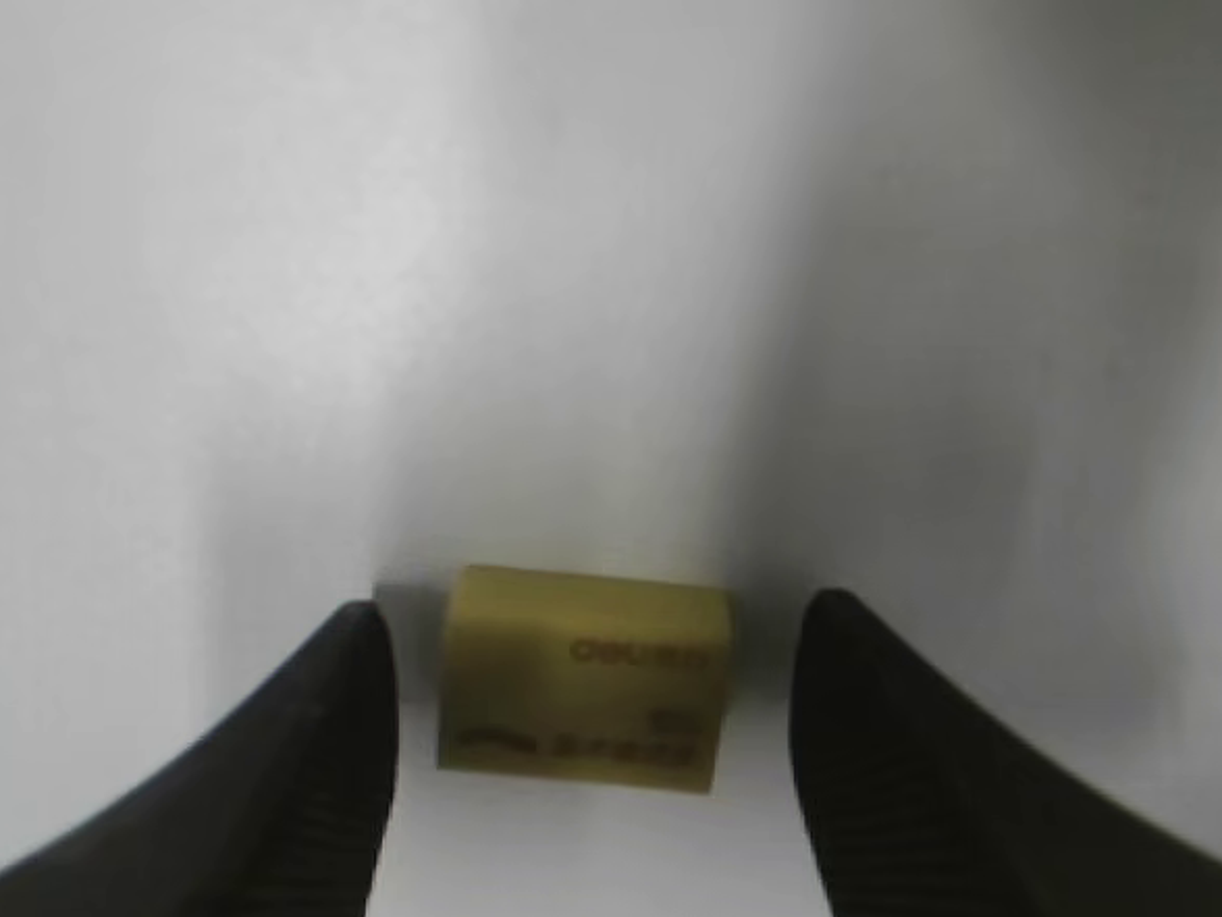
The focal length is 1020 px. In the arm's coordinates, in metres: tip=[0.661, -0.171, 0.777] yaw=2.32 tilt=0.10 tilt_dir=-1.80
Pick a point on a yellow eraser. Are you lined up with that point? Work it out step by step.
Yellow eraser: pixel (587, 676)
Going straight down, the gripper lands at: (597, 673)
Offset right in the image ~ -0.001 m
Offset up in the image ~ 0.006 m
Image right, in the arm's axes = (cos(yaw), sin(yaw)) = (cos(2.32), sin(2.32)) = (-0.681, 0.732)
Image up, in the arm's axes = (-sin(yaw), cos(yaw)) = (-0.732, -0.681)
Move = offset right * image right + offset up * image up = -0.001 * (-0.681, 0.732) + 0.006 * (-0.732, -0.681) = (-0.004, -0.005) m
Target = tip + move = (0.661, -0.171) + (-0.004, -0.005) = (0.657, -0.176) m
Length of the move = sqrt((-0.004)**2 + (-0.005)**2) = 0.006 m
Lined up (within 0.02 m)? 0.006 < 0.02, so yes
